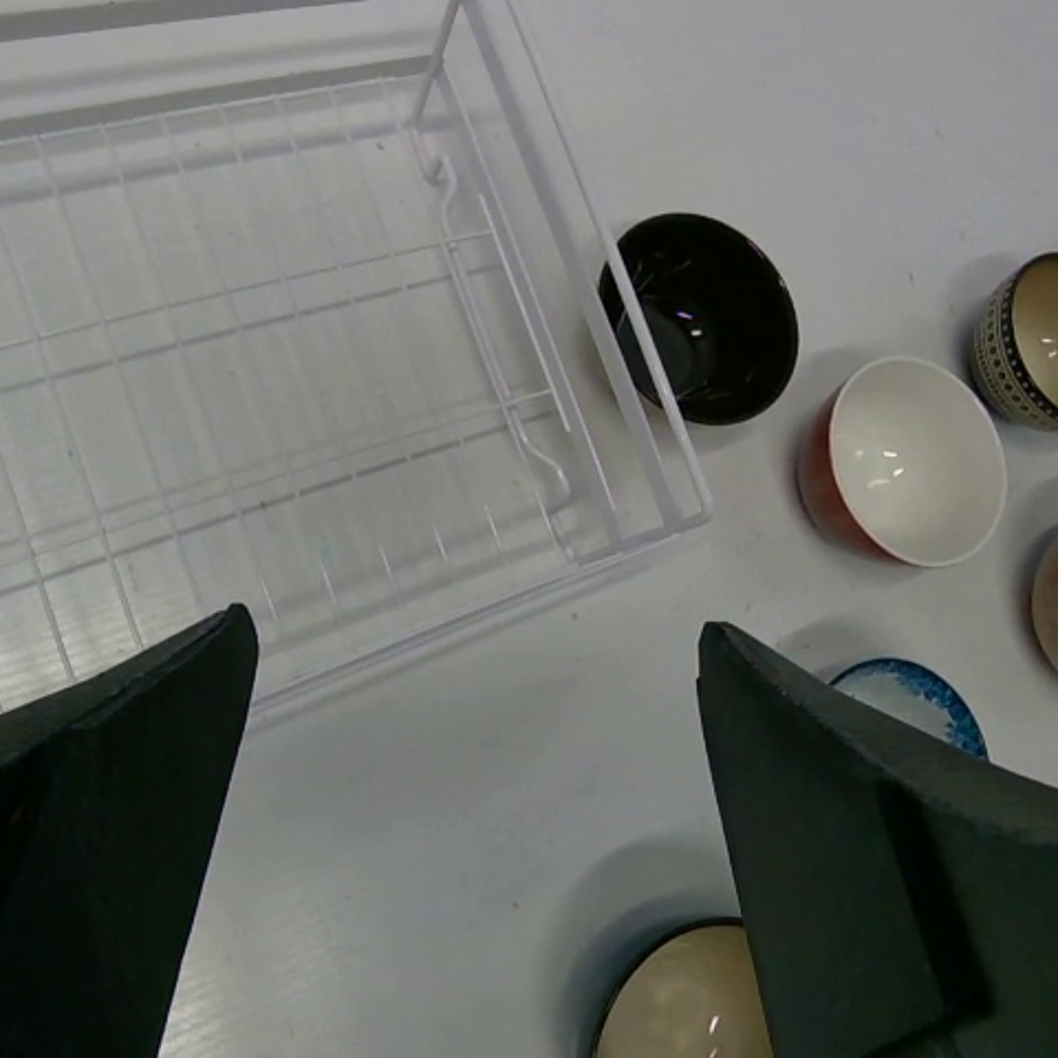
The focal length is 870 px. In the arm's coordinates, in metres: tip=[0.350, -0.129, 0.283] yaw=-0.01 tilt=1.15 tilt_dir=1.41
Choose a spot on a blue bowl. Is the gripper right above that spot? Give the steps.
Blue bowl: at (900, 688)
Where the gripper would land: (313, 702)
Gap right in the picture ≈ 0.300 m
Gap up in the picture ≈ 0.014 m
Picture right, in the arm's axes = (cos(yaw), sin(yaw)) = (cos(-0.01), sin(-0.01)) = (1.000, -0.010)
Picture up, in the arm's axes = (-sin(yaw), cos(yaw)) = (0.010, 1.000)
Move = gap right * picture right + gap up * picture up = 0.300 * (1.000, -0.010) + 0.014 * (0.010, 1.000) = (0.300, 0.011) m
Goal = tip + move = (0.350, -0.129) + (0.300, 0.011) = (0.650, -0.118) m
Distance to move = sqrt(0.300^2 + 0.011^2) = 0.300 m
Lined up (within 0.02 m)? 0.300 >= 0.02, so no
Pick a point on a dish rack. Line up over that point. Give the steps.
Dish rack: at (263, 342)
Where the gripper would land: (313, 702)
Gap right in the picture ≈ -0.037 m
Gap up in the picture ≈ 0.172 m
Picture right, in the arm's axes = (cos(yaw), sin(yaw)) = (cos(-0.01), sin(-0.01)) = (1.000, -0.010)
Picture up, in the arm's axes = (-sin(yaw), cos(yaw)) = (0.010, 1.000)
Move = gap right * picture right + gap up * picture up = -0.037 * (1.000, -0.010) + 0.172 * (0.010, 1.000) = (-0.035, 0.172) m
Goal = tip + move = (0.350, -0.129) + (-0.035, 0.172) = (0.315, 0.043) m
Distance to move = sqrt((-0.035)^2 + 0.172^2) = 0.176 m
Lined up to begin with (within 0.02 m)? 0.176 >= 0.02, so no
